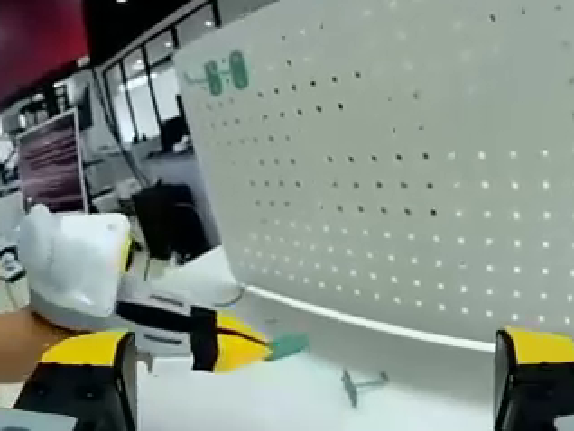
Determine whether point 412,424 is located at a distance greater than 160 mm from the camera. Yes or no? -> yes
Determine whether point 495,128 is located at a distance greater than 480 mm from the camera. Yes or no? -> no
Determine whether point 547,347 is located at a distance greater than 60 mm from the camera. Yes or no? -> yes
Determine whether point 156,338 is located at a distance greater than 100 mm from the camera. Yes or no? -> yes
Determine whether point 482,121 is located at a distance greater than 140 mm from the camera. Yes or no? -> yes
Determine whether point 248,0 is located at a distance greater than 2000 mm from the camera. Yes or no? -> yes
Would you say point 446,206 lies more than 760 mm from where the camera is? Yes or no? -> no
